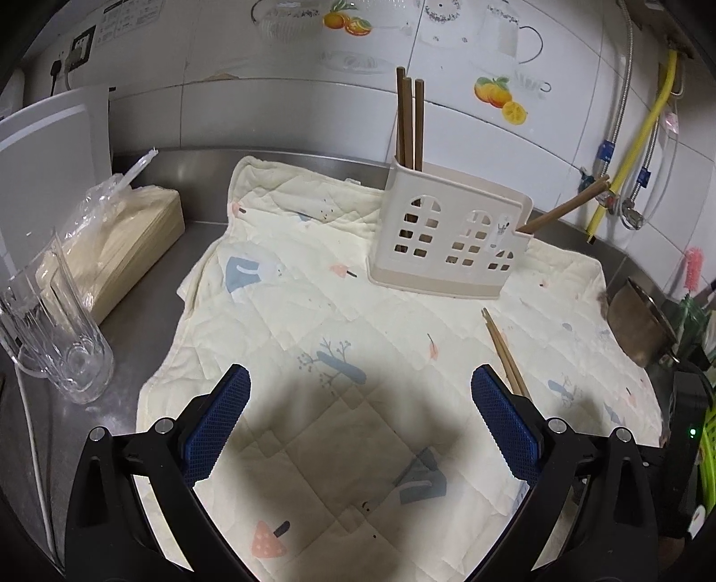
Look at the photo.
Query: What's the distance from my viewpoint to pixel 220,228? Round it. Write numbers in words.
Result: thirty-eight centimetres
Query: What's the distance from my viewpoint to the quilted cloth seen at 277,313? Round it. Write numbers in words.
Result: twenty-six centimetres
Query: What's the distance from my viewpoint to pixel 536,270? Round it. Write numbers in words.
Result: forty-three centimetres
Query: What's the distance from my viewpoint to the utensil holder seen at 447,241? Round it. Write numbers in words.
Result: twenty-nine centimetres
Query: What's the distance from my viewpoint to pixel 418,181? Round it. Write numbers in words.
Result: twenty-five centimetres
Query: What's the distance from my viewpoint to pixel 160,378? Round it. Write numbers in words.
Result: seventeen centimetres
